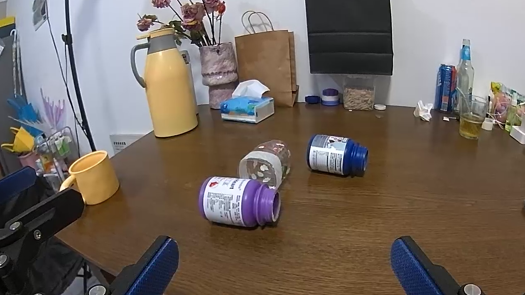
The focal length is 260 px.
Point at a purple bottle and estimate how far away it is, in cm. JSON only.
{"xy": [231, 201], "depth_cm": 30.9}
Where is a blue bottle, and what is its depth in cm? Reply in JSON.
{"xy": [333, 154], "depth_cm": 41.1}
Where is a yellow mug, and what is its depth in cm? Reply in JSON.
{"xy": [93, 175], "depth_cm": 38.0}
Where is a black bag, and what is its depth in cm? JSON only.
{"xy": [347, 6], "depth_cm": 61.8}
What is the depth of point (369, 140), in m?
0.57
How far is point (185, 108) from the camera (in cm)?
68.5
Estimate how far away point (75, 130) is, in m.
1.39
